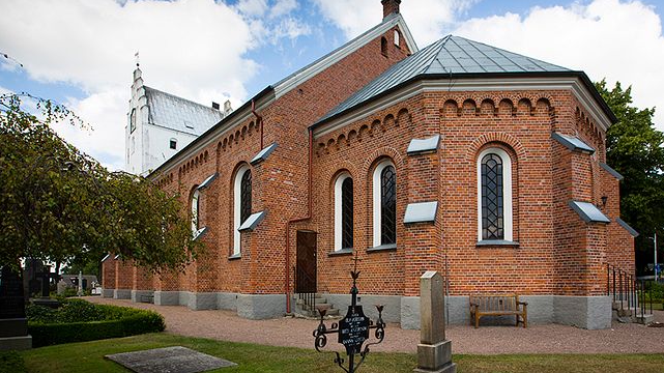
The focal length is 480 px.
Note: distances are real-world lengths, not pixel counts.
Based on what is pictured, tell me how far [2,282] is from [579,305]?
44.1 feet

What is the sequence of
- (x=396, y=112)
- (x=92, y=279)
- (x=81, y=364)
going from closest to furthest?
(x=81, y=364)
(x=396, y=112)
(x=92, y=279)

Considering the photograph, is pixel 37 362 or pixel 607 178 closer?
pixel 37 362

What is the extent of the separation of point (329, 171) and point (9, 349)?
10061 millimetres

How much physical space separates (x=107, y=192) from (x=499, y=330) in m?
9.60

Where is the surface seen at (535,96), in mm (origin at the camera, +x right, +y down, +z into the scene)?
(5583, -2462, 13164)

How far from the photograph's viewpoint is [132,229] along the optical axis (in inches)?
221

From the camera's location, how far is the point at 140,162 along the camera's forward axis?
36.5m

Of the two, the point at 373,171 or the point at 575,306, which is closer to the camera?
the point at 575,306

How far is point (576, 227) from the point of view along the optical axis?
12040 millimetres

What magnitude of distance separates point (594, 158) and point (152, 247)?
14.6 meters

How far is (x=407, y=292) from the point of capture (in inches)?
487

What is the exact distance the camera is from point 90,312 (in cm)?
1403

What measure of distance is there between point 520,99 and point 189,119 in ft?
105

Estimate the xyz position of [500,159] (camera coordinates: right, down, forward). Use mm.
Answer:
(4718, -766, 13339)

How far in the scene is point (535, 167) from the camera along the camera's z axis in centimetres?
1291

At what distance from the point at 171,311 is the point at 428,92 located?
506 inches

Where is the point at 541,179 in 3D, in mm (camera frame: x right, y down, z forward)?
(5638, -181, 12841)

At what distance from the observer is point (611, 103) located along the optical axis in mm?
27741

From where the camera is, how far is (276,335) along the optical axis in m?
11.6

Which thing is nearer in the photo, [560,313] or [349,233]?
[560,313]

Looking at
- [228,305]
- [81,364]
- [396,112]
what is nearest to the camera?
[81,364]

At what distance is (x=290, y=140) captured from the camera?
16.8 meters
